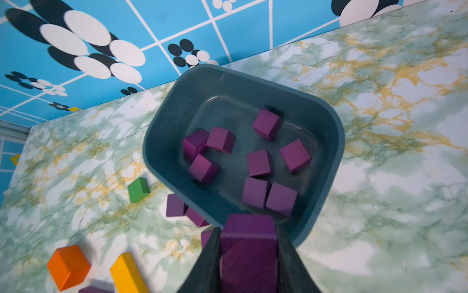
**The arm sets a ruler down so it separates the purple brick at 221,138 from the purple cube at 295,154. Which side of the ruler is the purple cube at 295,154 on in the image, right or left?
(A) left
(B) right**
B

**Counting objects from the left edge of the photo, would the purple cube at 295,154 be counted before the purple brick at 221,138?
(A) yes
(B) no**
B

